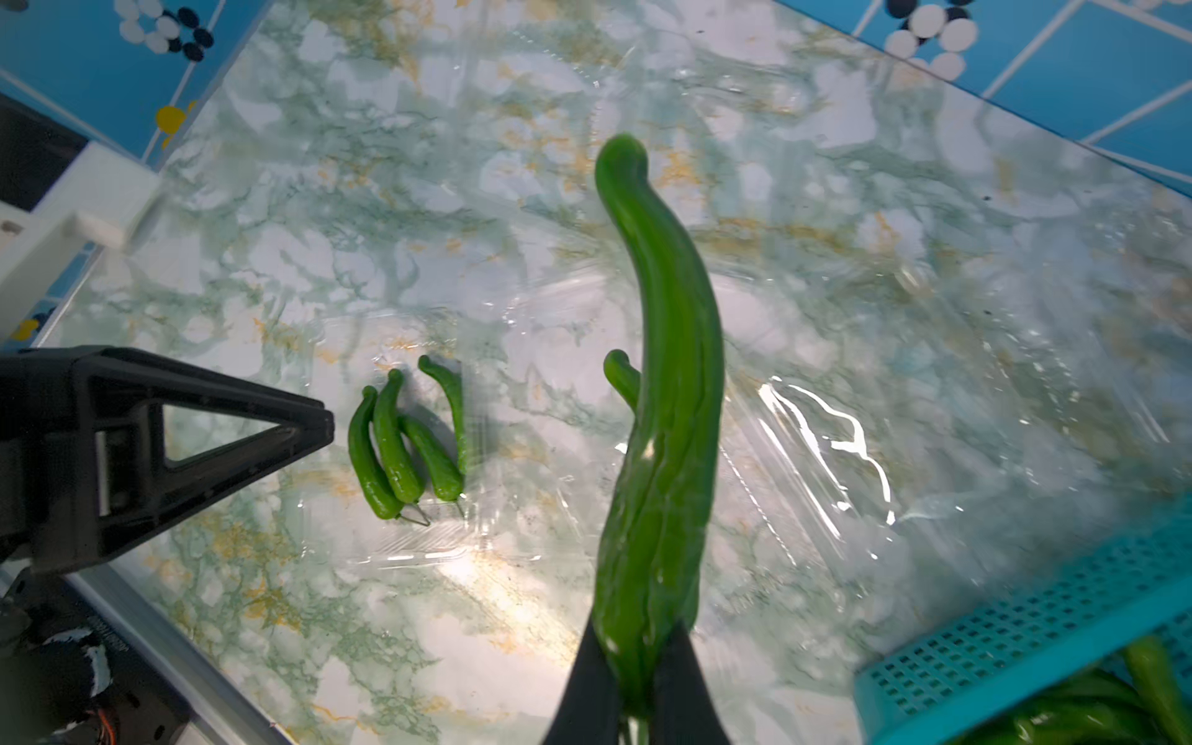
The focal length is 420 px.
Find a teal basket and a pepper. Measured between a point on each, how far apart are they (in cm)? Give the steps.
Teal basket: at (958, 676), depth ≈ 22.1 cm
Pepper: at (444, 474), depth ≈ 31.9 cm
Gap across the image ≈ 32.2 cm
Depth gap = 31.9 - 22.1 = 9.8 cm
Distance = sqrt(gap across the image^2 + depth gap^2) = sqrt(32.2^2 + 9.8^2) = 33.7 cm
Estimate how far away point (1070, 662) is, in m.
0.199
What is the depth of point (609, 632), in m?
0.070
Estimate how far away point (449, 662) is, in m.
0.315
